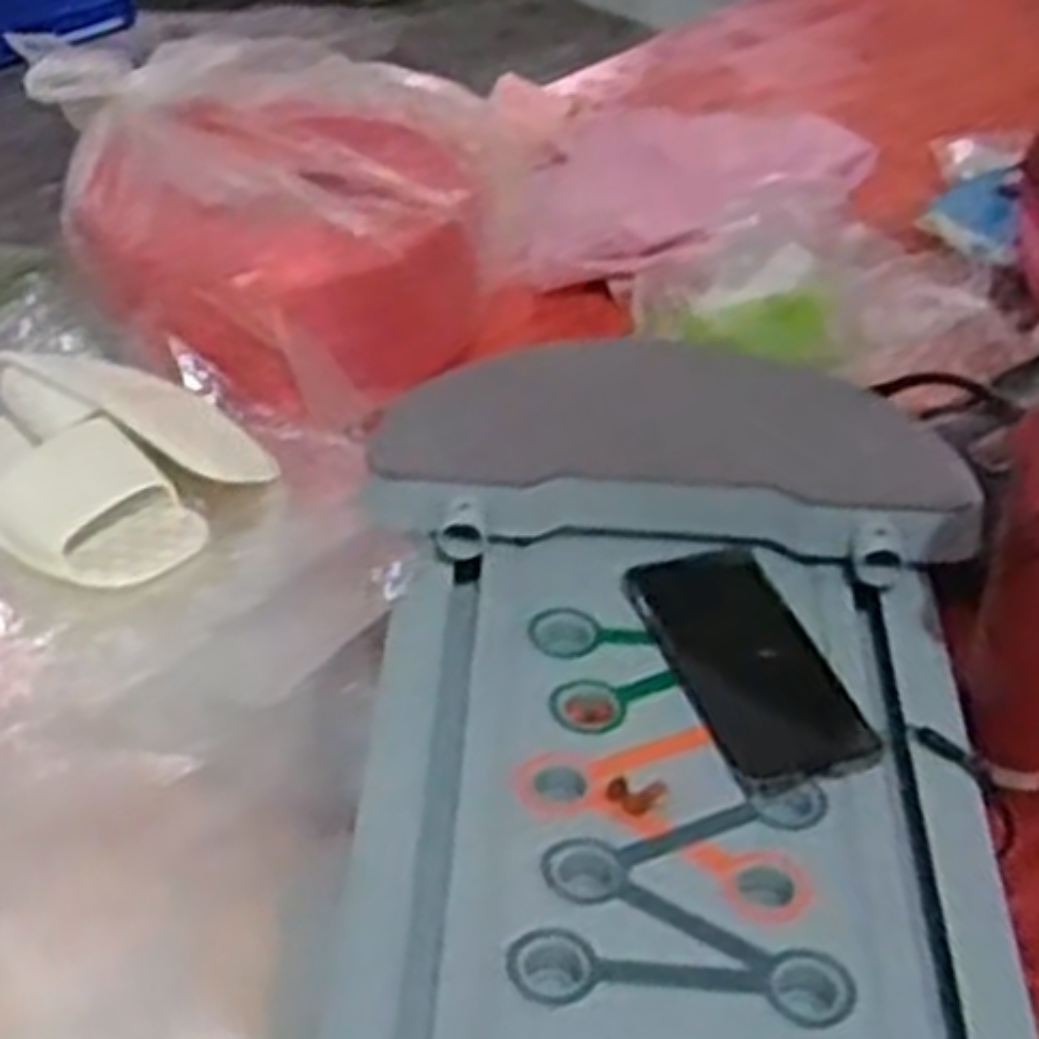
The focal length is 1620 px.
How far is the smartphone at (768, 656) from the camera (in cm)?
84.8
